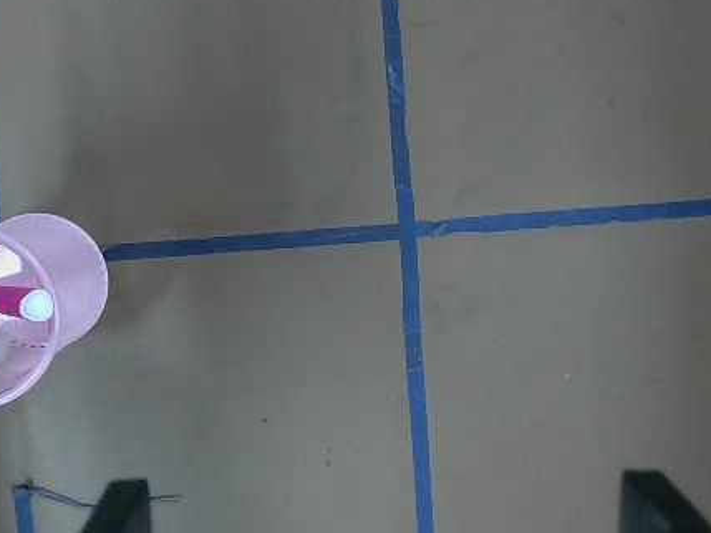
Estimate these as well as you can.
> what is distance of the pink pen at pixel x=12, y=302 to the camera
Measure in mm.
374
> Tell me if the surface at x=453, y=500 is beyond 300 mm from the camera. (yes/no)
yes
> From where this photo was taken, how far away is the surface at x=191, y=90? Measure in mm.
442
> Next, the distance between the surface at x=703, y=502 and the pink pen at pixel x=12, y=302. Measure in mm.
418
> What's the depth of the surface at x=703, y=502 in this frame? Measure in mm.
491
> How long would a straight line from the surface at x=451, y=245 to the surface at x=690, y=462 be? Measure in mm.
198
